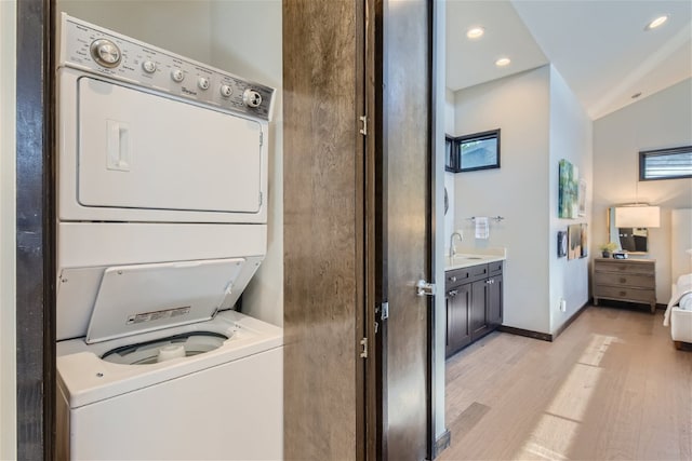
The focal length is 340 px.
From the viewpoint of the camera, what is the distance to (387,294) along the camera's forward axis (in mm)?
1213

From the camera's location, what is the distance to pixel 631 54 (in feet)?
12.2

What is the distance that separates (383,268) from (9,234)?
2.89 ft

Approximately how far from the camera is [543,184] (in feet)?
11.8

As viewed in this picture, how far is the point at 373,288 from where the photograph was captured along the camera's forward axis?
1.06 m

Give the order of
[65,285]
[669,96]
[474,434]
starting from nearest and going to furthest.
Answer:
[65,285]
[474,434]
[669,96]

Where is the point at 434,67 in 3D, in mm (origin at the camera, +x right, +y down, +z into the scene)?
(407, -755, 1561)

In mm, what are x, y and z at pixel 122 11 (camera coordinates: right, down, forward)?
(-1069, -1051, 1616)

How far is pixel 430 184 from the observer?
5.10 feet

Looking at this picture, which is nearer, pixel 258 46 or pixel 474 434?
pixel 258 46

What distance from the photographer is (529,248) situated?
372cm

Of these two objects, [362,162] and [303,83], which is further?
[303,83]

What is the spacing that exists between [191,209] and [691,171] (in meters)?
6.53

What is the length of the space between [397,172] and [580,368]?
111 inches

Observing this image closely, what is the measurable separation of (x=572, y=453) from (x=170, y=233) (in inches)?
90.5

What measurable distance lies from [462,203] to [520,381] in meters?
2.24

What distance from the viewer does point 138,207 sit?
1.08 meters

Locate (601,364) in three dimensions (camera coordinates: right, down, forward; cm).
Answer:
(229, 120, 302)

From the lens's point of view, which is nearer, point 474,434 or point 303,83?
point 303,83

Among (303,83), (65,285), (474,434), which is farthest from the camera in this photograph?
(474,434)

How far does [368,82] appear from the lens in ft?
3.43

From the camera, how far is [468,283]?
10.5 ft

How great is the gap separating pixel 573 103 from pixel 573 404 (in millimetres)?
3927
